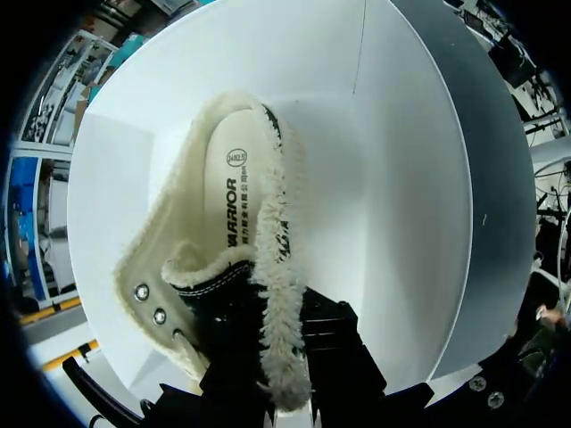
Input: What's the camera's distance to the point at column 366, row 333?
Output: 172mm
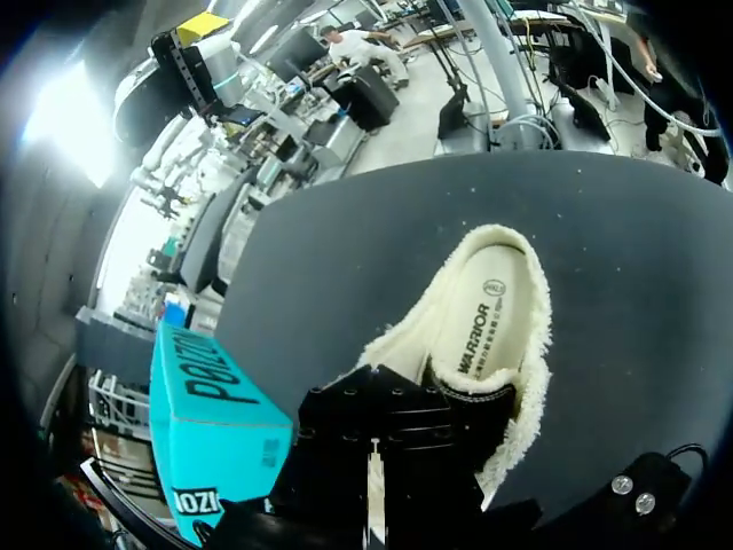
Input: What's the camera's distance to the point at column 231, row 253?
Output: 1089mm
